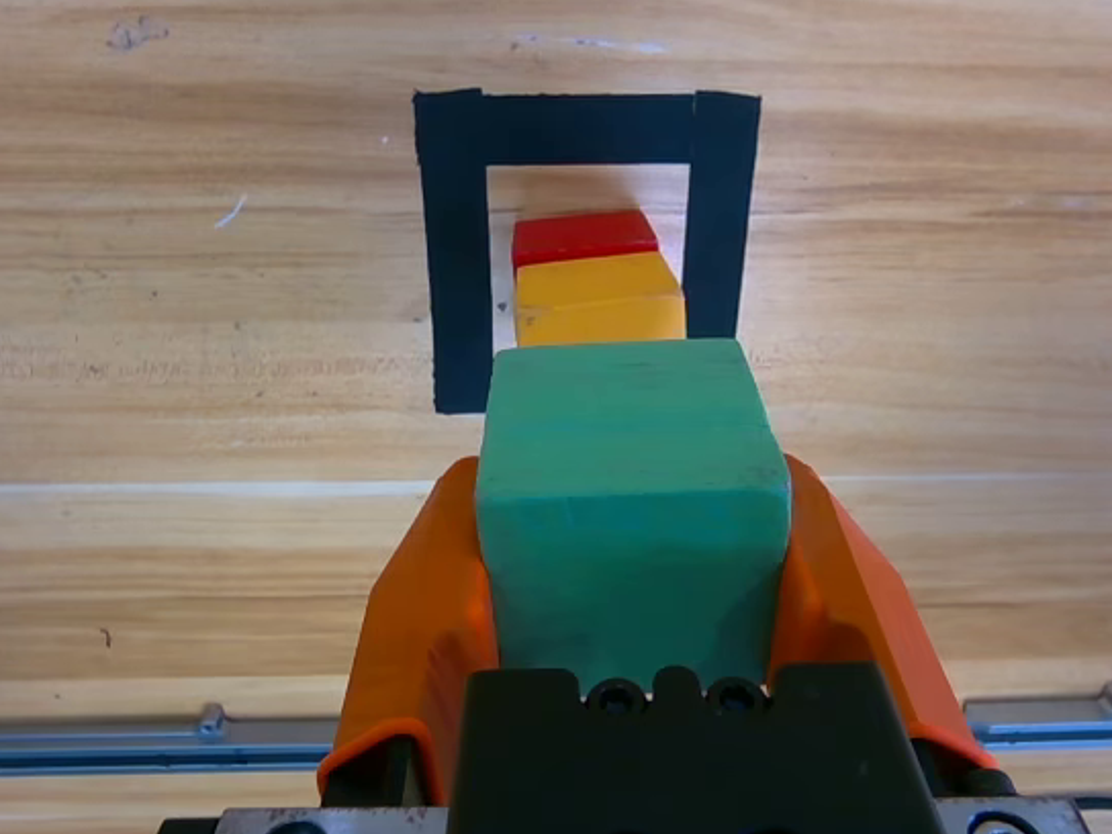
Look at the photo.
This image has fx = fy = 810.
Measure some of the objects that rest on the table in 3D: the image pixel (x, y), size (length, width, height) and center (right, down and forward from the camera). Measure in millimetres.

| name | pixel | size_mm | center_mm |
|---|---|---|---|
| red block | [622, 232] | [38, 5, 41] | [7, -54, 235] |

